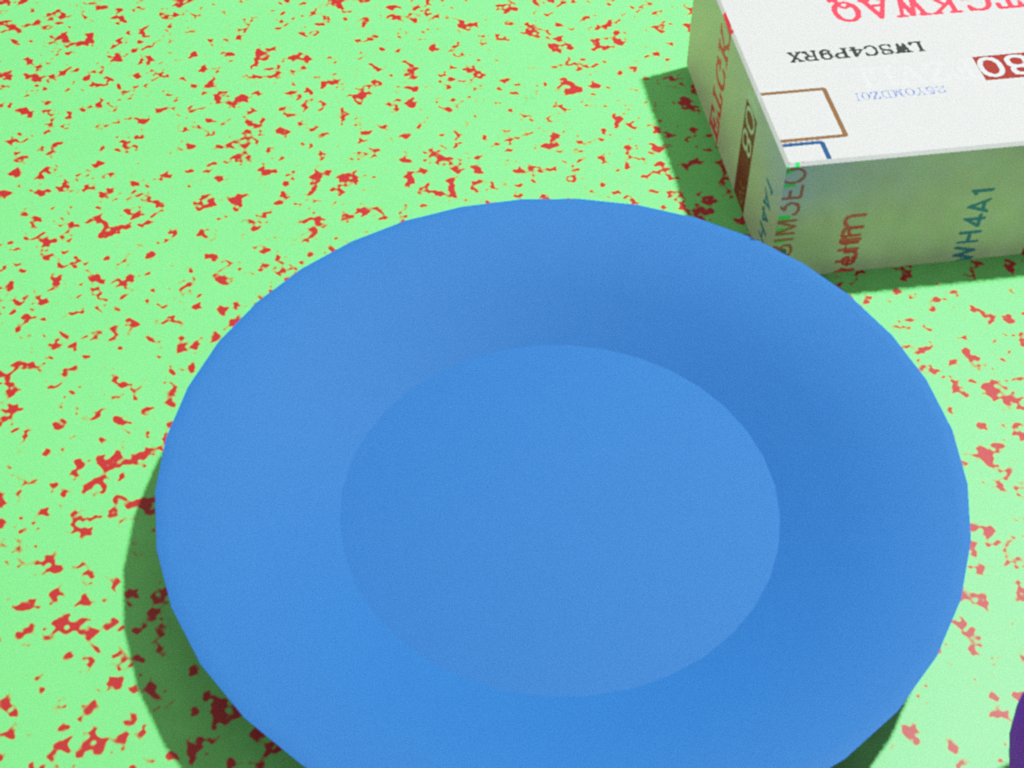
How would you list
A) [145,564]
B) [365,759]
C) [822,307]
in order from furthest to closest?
[822,307]
[145,564]
[365,759]

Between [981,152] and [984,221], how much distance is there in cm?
2.4

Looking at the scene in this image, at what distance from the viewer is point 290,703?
0.277 m

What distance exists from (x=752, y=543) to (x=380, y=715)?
0.302 ft

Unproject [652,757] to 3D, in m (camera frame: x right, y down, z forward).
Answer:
(0.027, 0.071, 0.274)

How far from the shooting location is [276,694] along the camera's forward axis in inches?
10.96

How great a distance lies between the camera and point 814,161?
352mm

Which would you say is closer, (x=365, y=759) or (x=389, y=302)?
(x=365, y=759)

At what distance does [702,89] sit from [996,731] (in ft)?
0.694

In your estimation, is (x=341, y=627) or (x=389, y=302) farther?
(x=389, y=302)

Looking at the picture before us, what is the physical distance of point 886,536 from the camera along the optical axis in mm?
308

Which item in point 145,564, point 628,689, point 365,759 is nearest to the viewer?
point 365,759

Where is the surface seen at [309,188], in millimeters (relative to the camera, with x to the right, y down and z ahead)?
(-57, -55, 406)

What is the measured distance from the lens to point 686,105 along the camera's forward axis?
43.1cm

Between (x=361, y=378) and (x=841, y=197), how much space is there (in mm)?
128

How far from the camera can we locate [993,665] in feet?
0.991

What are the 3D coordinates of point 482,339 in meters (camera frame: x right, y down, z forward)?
(-0.007, -0.011, 0.358)

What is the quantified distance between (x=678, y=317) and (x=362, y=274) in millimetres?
79

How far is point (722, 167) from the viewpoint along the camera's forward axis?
41.2 centimetres

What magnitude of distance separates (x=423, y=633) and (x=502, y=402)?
0.067m

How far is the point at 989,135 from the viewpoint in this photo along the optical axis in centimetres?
35.8

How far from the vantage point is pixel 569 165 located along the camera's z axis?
1.353 feet

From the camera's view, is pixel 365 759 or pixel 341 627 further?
pixel 341 627
